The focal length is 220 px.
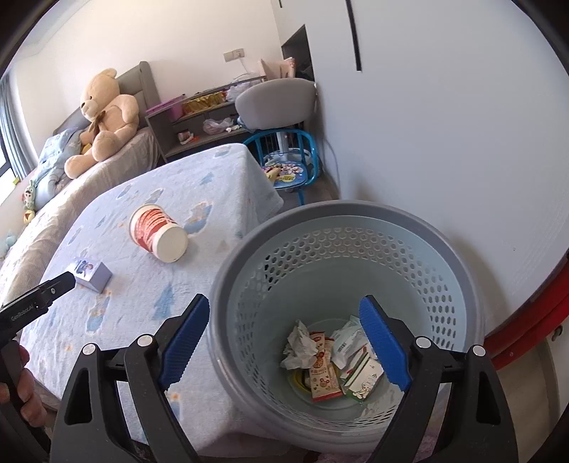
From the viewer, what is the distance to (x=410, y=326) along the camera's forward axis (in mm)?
256

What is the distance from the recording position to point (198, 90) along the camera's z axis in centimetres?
148.4

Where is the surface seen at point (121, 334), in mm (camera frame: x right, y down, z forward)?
(-208, 122, 200)

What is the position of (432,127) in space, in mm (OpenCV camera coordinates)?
(226, -170, 245)

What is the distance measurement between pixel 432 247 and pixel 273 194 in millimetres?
478

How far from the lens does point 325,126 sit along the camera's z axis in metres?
0.885

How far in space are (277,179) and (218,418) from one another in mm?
877

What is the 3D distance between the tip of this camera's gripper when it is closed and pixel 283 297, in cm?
19.1

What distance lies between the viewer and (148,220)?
0.255 meters

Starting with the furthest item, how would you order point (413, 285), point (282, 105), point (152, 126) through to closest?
1. point (152, 126)
2. point (282, 105)
3. point (413, 285)

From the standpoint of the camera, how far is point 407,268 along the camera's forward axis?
256 mm

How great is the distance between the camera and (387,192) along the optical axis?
47.7cm

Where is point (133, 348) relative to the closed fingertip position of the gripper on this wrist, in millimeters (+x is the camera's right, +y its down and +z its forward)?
(-59, 6, -68)

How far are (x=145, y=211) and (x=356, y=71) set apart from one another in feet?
1.833

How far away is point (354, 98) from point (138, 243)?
0.608 metres

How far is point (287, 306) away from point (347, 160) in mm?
586

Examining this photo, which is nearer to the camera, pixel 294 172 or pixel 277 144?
pixel 294 172

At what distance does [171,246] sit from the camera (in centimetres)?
26.1

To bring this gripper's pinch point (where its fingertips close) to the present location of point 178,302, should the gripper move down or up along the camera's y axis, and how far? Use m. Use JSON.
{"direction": "down", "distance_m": 0.038}

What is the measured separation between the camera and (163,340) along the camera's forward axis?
7.1cm

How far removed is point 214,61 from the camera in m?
1.333

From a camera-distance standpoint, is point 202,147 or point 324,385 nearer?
point 324,385

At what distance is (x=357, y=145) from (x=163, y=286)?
2.007ft

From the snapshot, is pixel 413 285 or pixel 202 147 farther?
pixel 202 147

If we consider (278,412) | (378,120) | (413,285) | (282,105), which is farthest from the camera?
(282,105)

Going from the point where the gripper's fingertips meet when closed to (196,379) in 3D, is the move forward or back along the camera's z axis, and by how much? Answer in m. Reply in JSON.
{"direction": "forward", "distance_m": 0.030}

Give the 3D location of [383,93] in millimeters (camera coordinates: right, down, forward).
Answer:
(203, -301, 345)
